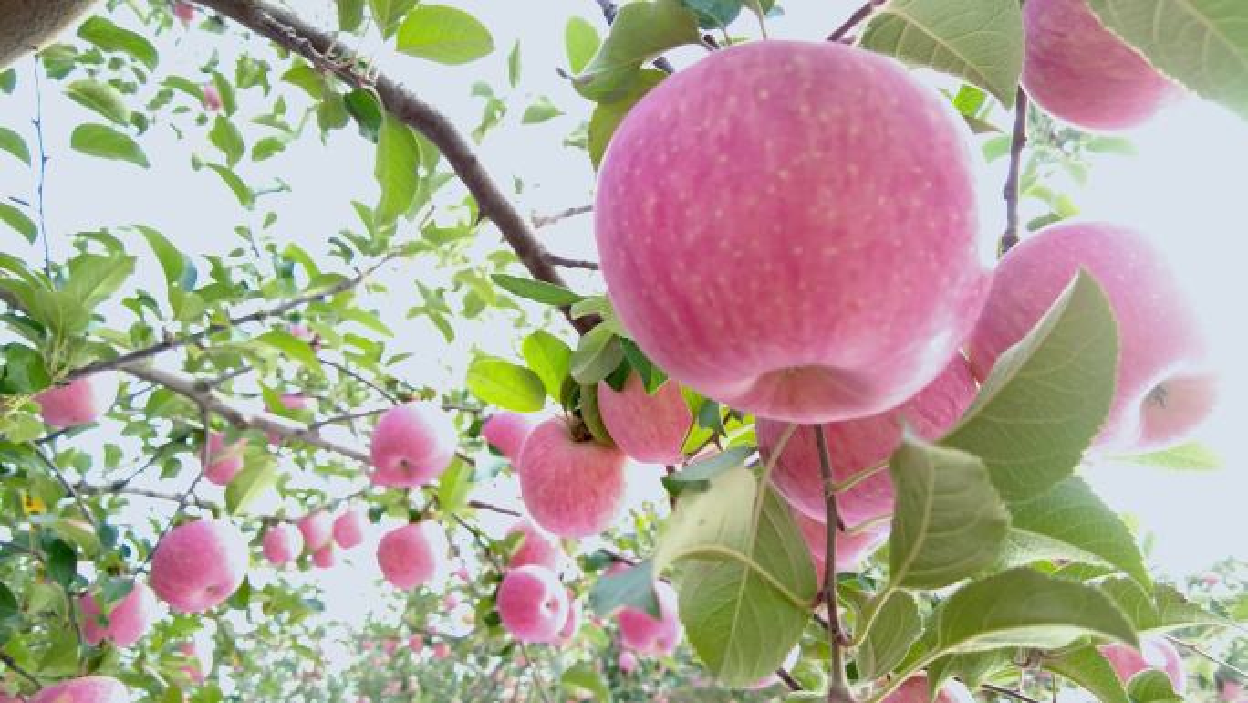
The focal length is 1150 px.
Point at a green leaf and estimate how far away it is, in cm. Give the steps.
Pixel: (1046, 395)
Opposite edges: (997, 488), (1102, 291)
Apparent size = sqrt((1102 - 997)**2 + (488 - 291)**2) = 223 px
Real size ~ 5.2 cm
Distance = focal length * real size / apparent size = 1150 * 5.2 / 223 = 26.8 cm
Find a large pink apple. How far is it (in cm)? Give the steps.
Pixel: (792, 230)
Opposite edges: (621, 125), (964, 336)
Apparent size = sqrt((964 - 621)**2 + (336 - 125)**2) = 403 px
Real size ~ 9.2 cm
Distance = focal length * real size / apparent size = 1150 * 9.2 / 403 = 26.3 cm
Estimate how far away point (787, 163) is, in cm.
25.5
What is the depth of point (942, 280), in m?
0.263
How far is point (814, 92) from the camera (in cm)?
26.6
